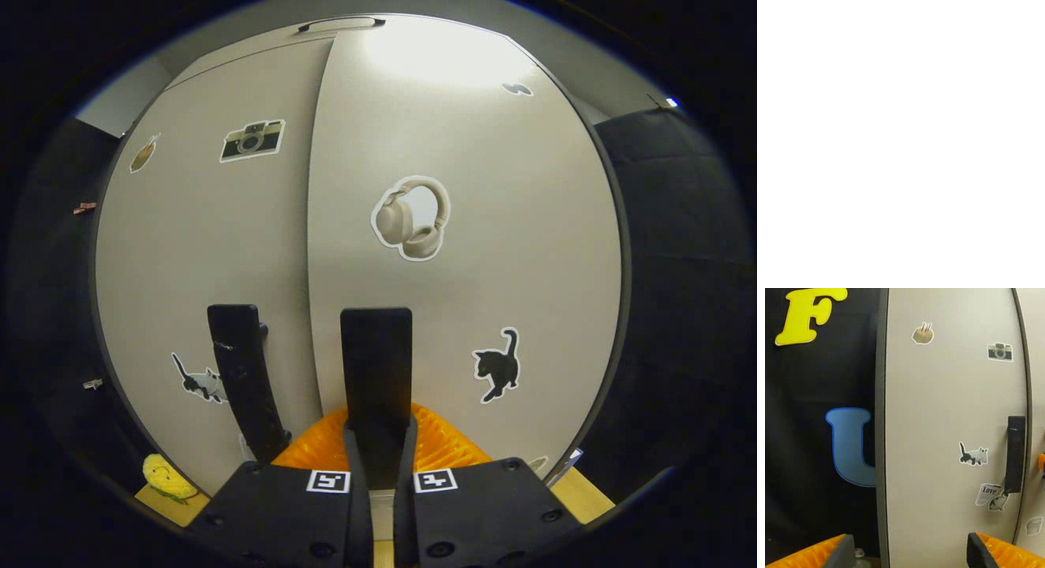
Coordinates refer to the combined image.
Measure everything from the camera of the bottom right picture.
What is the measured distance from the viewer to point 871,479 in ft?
2.57

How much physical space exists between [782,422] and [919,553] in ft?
2.24

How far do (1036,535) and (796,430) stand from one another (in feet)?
2.69

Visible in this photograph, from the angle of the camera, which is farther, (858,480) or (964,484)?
(858,480)

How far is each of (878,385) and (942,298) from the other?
0.24 metres

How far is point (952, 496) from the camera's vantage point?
402 mm

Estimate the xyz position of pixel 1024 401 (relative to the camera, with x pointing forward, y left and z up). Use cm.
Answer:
(38.2, -21.5, 5.5)

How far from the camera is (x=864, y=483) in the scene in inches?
30.88

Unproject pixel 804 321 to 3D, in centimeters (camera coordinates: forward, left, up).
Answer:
(77.4, 39.5, 47.3)

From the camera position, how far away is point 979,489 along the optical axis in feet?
1.30

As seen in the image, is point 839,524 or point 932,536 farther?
point 839,524

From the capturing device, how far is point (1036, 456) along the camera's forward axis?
0.38 meters

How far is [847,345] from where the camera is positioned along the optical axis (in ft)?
2.58

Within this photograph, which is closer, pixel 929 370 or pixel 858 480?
pixel 929 370

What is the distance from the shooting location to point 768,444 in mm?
778

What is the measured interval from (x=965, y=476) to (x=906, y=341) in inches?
11.56

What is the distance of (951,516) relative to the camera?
404mm
